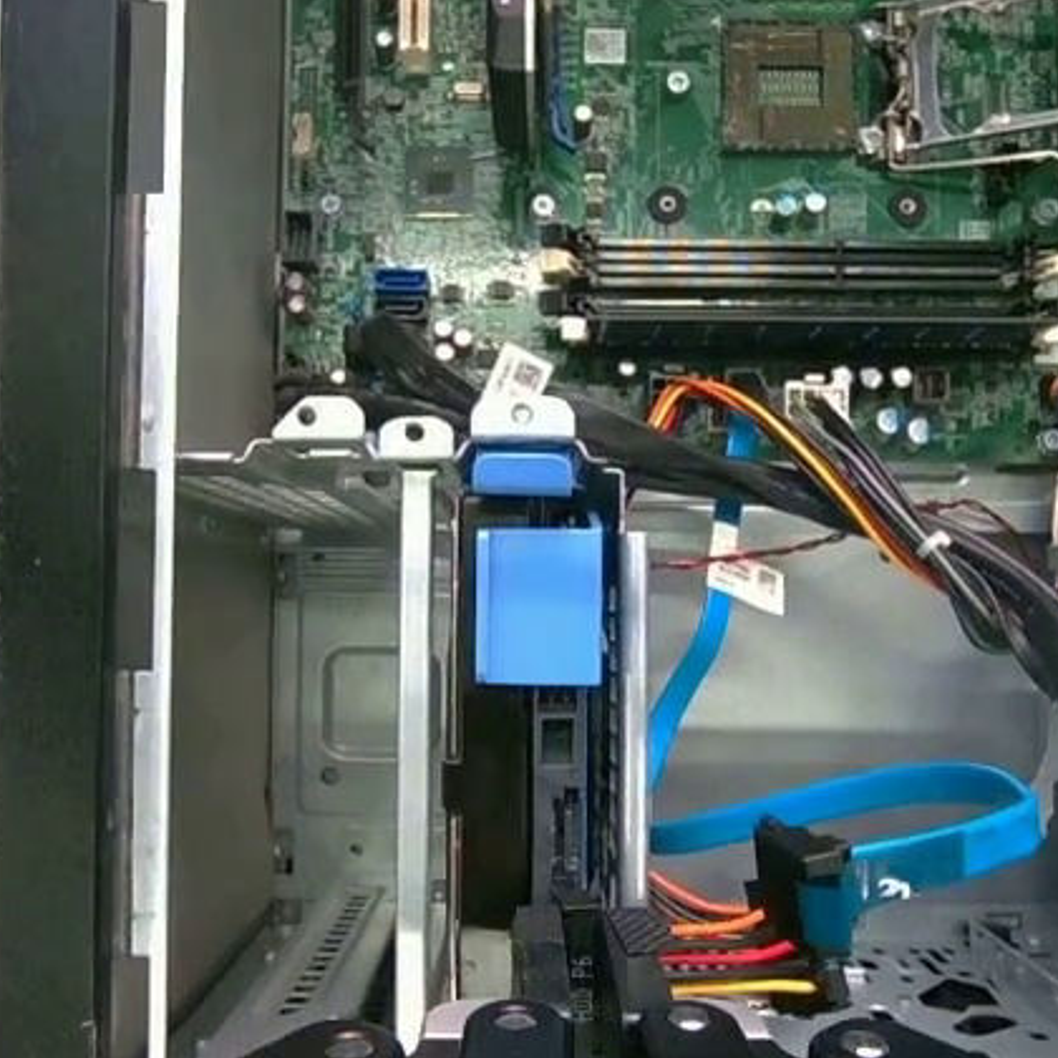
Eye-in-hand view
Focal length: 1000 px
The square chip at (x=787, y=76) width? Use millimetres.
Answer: 40 mm
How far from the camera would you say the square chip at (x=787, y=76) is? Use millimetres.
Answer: 312 mm
